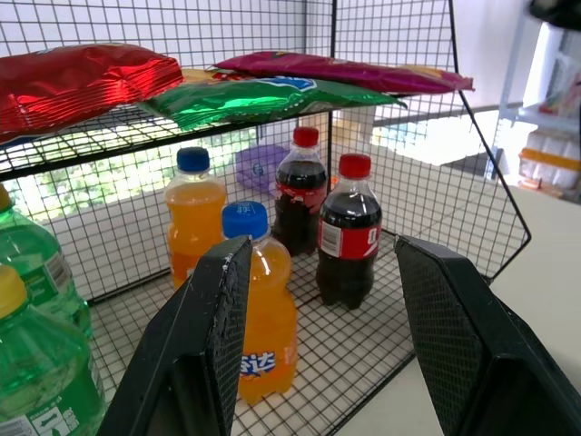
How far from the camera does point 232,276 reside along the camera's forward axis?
7.8 cm

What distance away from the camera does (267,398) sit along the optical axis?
28.6 centimetres

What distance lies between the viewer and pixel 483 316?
0.210 ft

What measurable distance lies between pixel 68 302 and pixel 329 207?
23.5 cm

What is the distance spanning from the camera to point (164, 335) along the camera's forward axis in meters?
0.062

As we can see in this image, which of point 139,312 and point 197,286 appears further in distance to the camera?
point 139,312

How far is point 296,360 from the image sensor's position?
286 mm

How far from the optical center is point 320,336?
345 millimetres

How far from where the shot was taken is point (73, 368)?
192 mm

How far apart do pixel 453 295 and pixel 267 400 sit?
0.847 ft

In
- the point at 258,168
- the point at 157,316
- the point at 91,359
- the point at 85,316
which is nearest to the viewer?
the point at 157,316

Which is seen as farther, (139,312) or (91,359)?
(139,312)

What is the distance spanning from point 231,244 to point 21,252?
235 millimetres

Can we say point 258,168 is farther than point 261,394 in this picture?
Yes

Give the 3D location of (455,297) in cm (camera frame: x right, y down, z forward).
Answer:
(3.2, 1.5, 6.8)

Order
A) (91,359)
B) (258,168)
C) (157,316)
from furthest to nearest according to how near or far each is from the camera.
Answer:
(258,168), (91,359), (157,316)

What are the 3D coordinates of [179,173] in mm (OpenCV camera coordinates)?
(-95, -39, 308)

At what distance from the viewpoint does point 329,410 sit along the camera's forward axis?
0.279m

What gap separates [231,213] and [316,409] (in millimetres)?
173

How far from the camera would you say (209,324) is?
0.204 ft

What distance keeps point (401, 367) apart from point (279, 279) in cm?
15.5

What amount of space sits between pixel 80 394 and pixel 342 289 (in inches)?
9.38

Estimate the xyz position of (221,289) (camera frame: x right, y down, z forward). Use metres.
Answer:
(-0.013, 0.014, 0.070)
